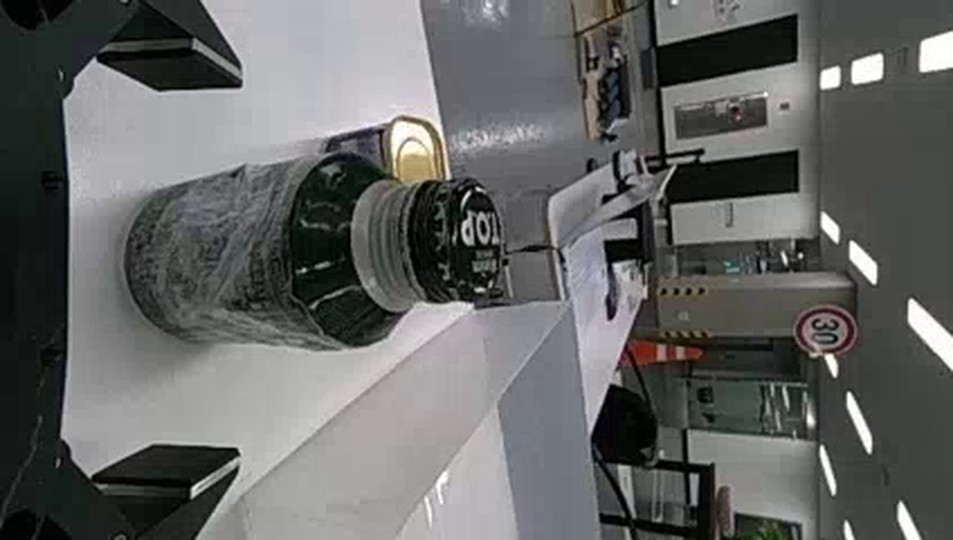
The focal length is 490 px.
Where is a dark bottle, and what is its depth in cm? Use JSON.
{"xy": [286, 253], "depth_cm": 13.9}
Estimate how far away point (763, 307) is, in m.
6.841
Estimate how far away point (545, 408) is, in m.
0.418
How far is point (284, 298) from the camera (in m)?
0.142
